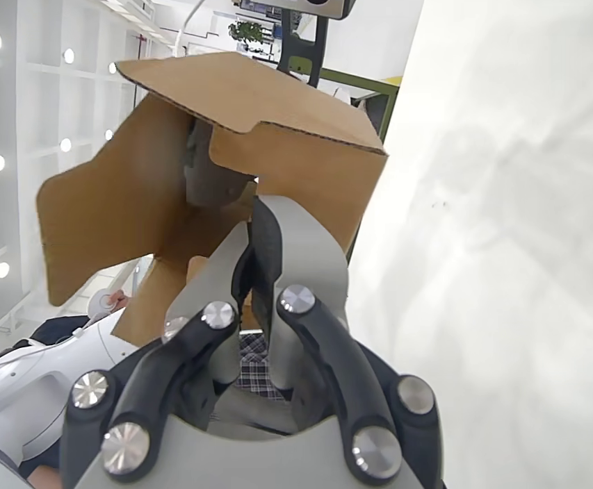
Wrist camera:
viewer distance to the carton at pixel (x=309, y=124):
11.7 cm
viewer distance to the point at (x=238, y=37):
559.6 cm
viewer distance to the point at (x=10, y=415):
38.5 cm
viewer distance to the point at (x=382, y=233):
58.7 cm
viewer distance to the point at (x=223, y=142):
11.1 cm
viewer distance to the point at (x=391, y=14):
228.8 cm
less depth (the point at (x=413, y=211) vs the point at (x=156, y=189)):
the point at (x=156, y=189)
